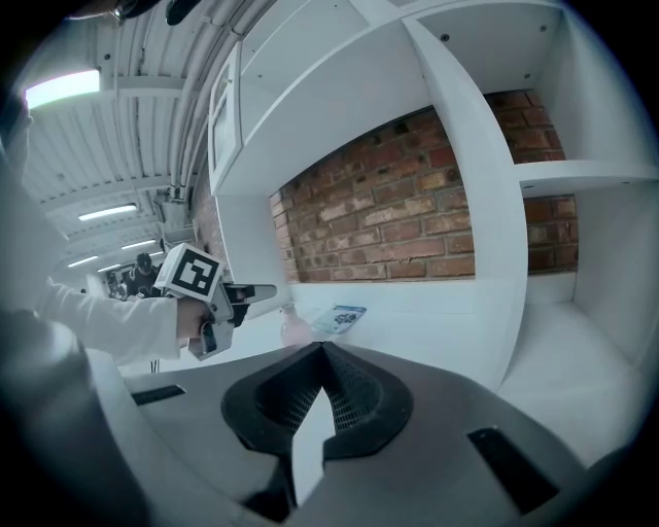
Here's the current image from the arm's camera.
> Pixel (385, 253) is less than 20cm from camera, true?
Nope.
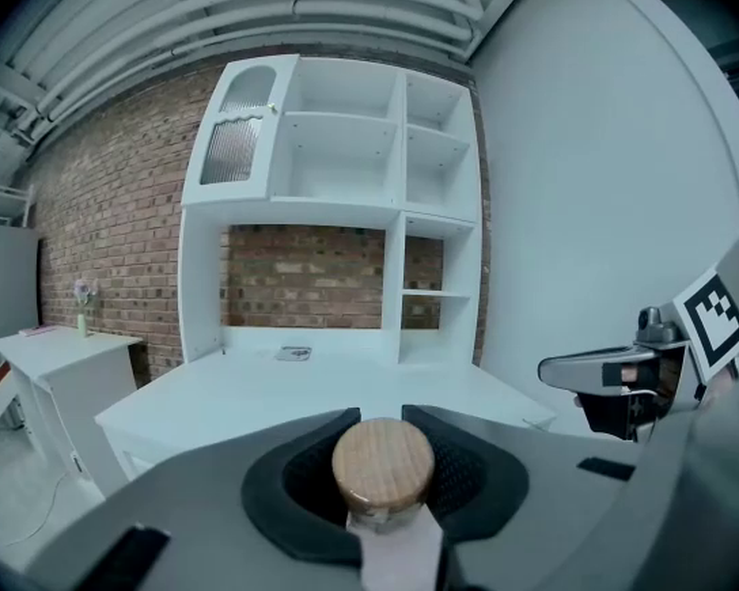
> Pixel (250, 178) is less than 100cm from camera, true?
Yep.
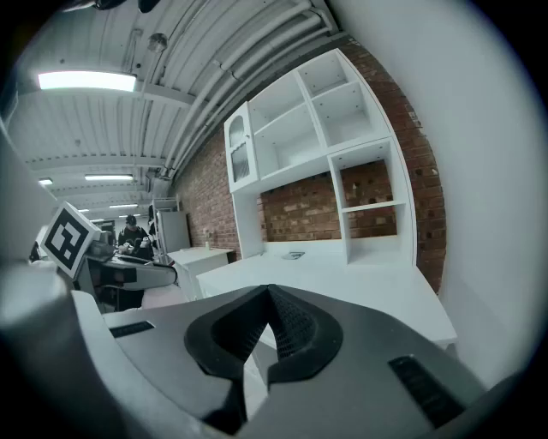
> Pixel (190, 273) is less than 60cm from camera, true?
Nope.
